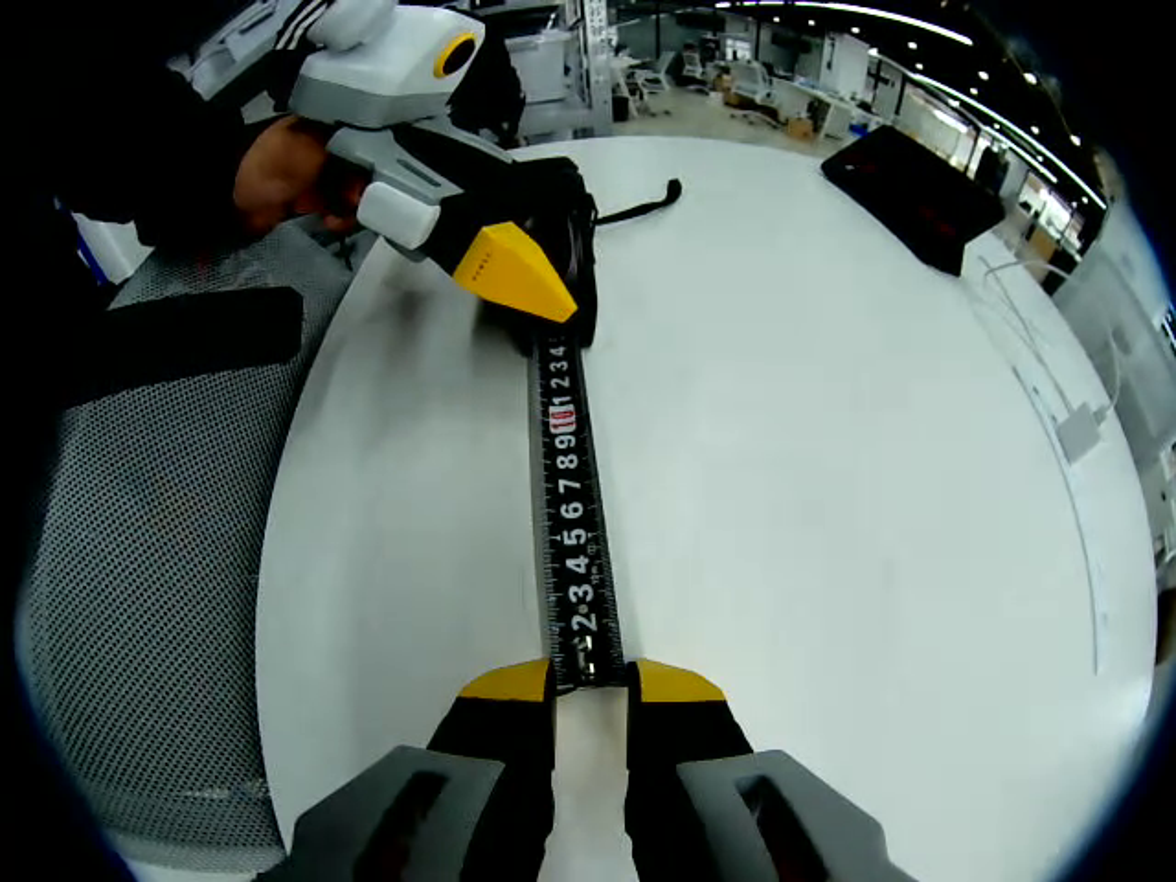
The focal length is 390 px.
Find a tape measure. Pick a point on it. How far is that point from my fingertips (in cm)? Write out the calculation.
Where the fingertips would meet: at (603, 646), depth ~ 12.5 cm
Tape measure: at (585, 651), depth ~ 10.6 cm
Forward = object depth - fingertip depth = 10.6 - 12.5 = -1.9 cm
Right of the fingertips ~ -0.6 cm
Down from the fingertips ~ -0.8 cm
Total distance = sqrt(forward**2 + right**2 + down**2) = sqrt((-1.9)**2 + (-0.6)**2 + (-0.8)**2) = 2.1 cm
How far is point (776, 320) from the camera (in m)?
0.20
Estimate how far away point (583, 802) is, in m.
0.10
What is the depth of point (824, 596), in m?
0.13
